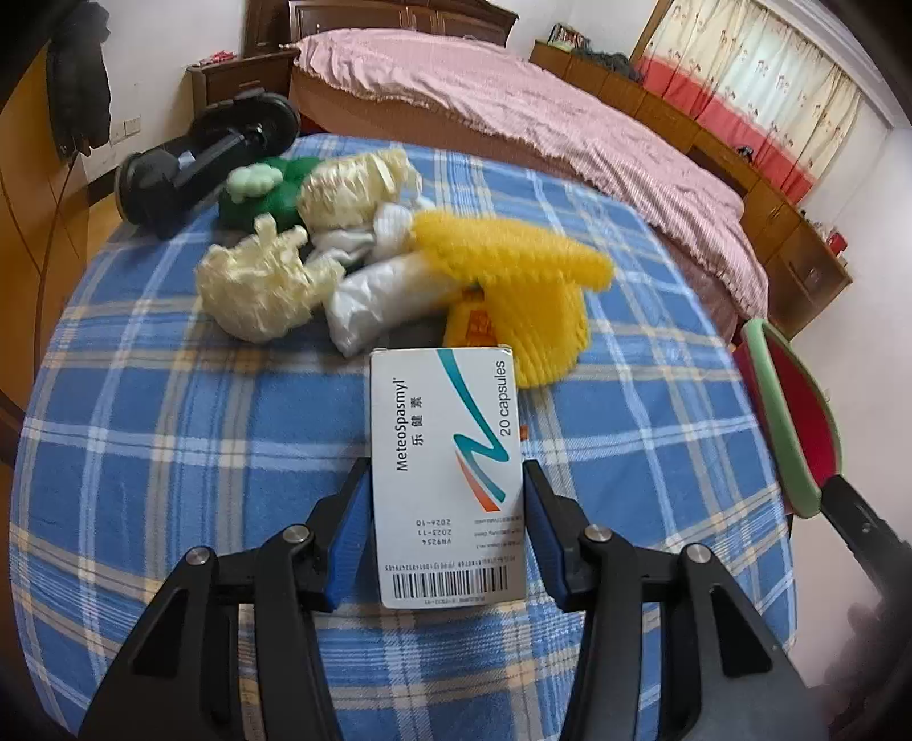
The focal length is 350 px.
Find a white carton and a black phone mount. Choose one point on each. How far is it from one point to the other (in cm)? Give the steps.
White carton: pixel (444, 428), depth: about 11.1 cm
Black phone mount: pixel (251, 127), depth: about 19.3 cm
Difference across the image: about 27.0 cm
Depth difference = 19.3 - 11.1 = 8.2 cm
Distance = sqrt(difference across the image^2 + depth difference^2) = sqrt(27.0^2 + 8.2^2) = 28.2 cm
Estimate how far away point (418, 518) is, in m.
0.10
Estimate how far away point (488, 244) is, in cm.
12.5
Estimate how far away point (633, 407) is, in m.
0.20
